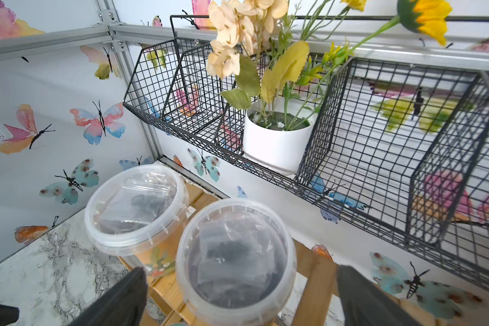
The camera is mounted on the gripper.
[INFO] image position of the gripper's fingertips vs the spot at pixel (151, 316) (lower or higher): higher
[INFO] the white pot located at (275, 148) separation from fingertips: 15.5 cm
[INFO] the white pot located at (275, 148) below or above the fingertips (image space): above
